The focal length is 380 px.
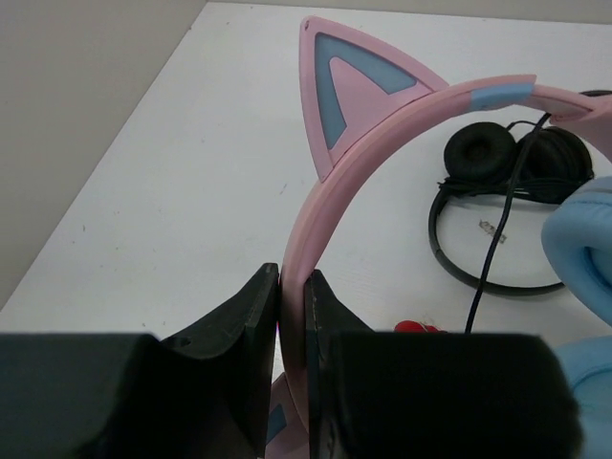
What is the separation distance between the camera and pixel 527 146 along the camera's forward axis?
0.349 m

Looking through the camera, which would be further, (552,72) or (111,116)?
(111,116)

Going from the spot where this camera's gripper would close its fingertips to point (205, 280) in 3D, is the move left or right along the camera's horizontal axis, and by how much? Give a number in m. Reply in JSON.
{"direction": "left", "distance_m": 0.111}

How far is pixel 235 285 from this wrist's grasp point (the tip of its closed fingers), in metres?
0.288

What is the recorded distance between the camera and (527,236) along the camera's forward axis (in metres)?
0.372

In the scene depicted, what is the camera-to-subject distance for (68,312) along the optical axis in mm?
461

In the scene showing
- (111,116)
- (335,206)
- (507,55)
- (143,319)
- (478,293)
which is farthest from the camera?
(111,116)

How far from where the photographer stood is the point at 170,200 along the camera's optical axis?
497 mm

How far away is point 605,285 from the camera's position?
0.172 m

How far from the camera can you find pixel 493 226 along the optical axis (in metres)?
0.385

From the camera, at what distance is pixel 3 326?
0.475 metres

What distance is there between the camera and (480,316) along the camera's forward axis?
0.353 metres

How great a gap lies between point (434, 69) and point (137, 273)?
459mm

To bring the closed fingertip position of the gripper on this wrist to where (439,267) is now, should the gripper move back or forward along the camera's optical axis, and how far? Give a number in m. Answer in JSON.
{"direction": "forward", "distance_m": 0.231}

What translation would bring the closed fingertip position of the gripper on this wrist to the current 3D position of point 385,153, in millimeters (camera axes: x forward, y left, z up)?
(-19, -34, 44)

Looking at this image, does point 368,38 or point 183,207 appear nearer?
point 368,38

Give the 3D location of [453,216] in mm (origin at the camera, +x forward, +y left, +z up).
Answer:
(398, -157, 17)

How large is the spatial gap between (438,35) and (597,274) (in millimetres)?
445

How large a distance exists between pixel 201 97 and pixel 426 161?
34.9 cm

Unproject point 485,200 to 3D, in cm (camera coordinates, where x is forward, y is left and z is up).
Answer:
(39.8, -19.1, 3.5)

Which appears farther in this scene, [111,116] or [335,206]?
[111,116]

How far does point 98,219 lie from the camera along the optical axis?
0.512 m

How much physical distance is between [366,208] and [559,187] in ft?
0.611

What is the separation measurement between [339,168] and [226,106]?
1.523ft

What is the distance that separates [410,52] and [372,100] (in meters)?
0.441

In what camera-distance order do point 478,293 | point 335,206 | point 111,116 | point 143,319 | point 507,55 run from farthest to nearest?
point 111,116
point 507,55
point 143,319
point 478,293
point 335,206

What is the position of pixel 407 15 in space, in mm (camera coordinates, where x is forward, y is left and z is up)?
(537, -147, 313)
